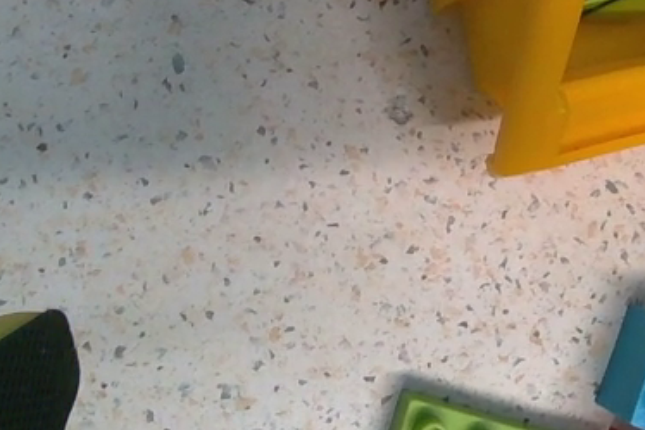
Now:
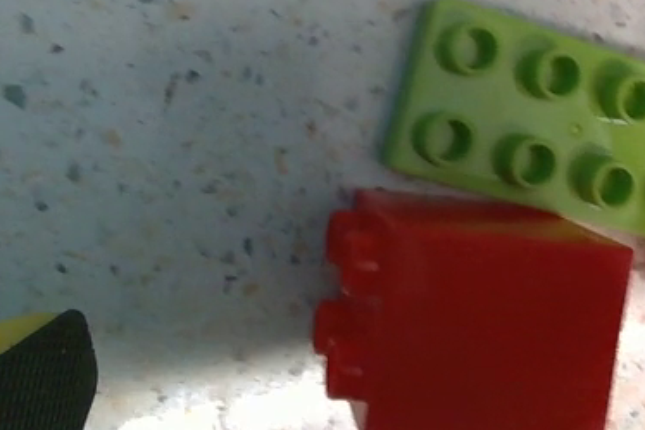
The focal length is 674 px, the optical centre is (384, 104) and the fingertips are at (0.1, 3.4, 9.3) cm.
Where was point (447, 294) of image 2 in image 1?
out of view
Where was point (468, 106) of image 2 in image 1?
out of view
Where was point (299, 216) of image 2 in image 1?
out of view
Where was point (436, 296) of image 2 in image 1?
out of view
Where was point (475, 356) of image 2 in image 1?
out of view
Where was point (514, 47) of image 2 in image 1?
out of view
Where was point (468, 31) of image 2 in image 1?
[428, 426]
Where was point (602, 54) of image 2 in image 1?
out of view
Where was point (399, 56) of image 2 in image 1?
[384, 428]
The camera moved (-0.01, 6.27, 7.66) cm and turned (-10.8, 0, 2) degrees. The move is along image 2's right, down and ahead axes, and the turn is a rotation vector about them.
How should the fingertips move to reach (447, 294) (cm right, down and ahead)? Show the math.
Match in image 1: out of view, so can't triangulate
Depth by eye ≈ 9.4 cm
Right of the camera = (x - centre x) · depth / focal length = (447 - 384) · 9.4 / 674 = 0.9 cm
Down from the camera = (y - centre y) · depth / focal length = (294 - 104) · 9.4 / 674 = 2.6 cm
From the fingertips = (right, down, depth) - fingertips = (0.9, 2.6, 9.4) - (0.1, 3.4, 9.3) = (0.8, -0.8, 0.1) cm
Is that point where the fingertips would close? yes
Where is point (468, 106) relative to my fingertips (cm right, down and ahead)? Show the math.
Match in image 1: out of view, so can't triangulate
Depth by eye ≈ 11.7 cm
Right of the camera = (x - centre x) · depth / focal length = (468 - 384) · 11.7 / 674 = 1.5 cm
Down from the camera = (y - centre y) · depth / focal length = (106 - 104) · 11.7 / 674 = 0.0 cm
From the fingertips = (right, down, depth) - fingertips = (1.5, 0.0, 11.7) - (0.1, 3.4, 9.3) = (1.4, -3.4, 2.4) cm
Is that point where the fingertips would close? no
